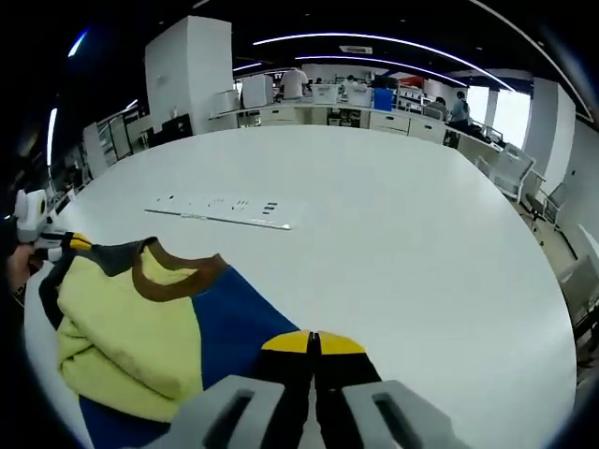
farther item, the point at (x=295, y=101) vs the point at (x=434, y=184) - the point at (x=295, y=101)
foreground pick, the point at (x=327, y=328) vs the point at (x=365, y=184) - the point at (x=327, y=328)
the point at (x=192, y=296) camera range - 0.14 m
the point at (x=216, y=313) camera depth - 0.13 m
